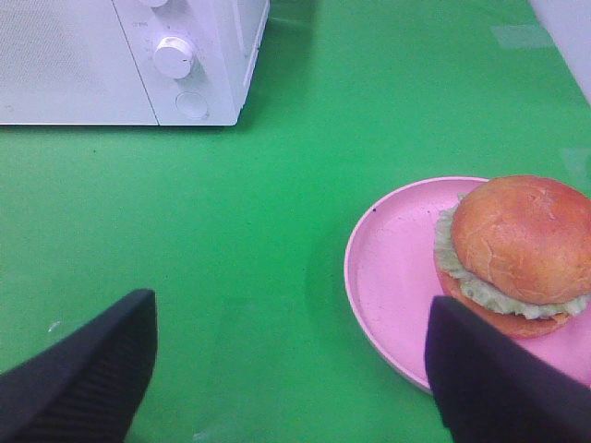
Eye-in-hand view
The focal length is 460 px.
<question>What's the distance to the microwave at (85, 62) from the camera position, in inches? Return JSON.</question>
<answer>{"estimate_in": 18.4}</answer>
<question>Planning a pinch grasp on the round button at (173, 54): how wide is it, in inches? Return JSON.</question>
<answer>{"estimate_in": 1.4}</answer>
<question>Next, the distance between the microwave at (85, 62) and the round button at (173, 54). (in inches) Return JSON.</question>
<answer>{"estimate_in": 3.9}</answer>
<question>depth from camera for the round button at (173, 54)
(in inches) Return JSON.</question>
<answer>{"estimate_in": 17.2}</answer>
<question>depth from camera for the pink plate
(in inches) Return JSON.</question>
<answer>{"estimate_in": 15.2}</answer>
